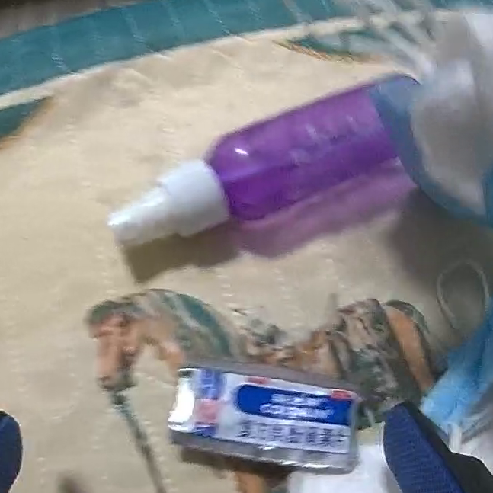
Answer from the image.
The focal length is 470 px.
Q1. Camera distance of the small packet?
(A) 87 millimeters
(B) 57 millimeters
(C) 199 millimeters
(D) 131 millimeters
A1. (D)

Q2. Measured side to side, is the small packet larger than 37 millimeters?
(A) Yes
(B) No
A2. (B)

